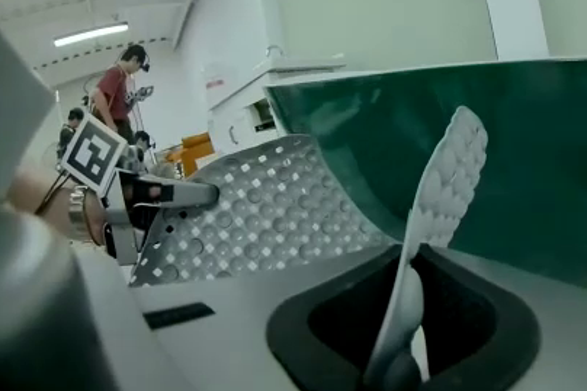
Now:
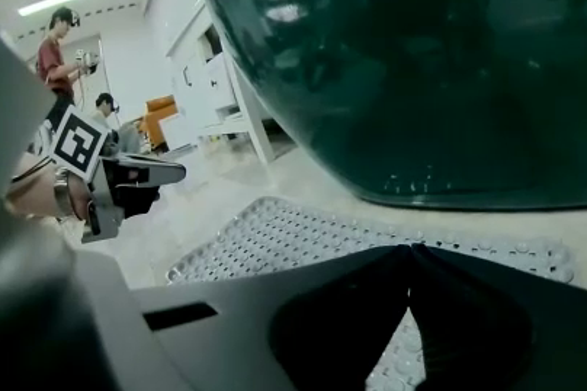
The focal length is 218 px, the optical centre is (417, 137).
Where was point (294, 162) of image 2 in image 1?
hidden
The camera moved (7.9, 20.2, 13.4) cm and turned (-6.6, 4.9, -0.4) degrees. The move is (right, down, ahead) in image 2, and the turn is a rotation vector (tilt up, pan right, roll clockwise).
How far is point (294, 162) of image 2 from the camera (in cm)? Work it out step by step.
Match in image 1: hidden, so can't triangulate
Estimated depth ~ 79.0 cm
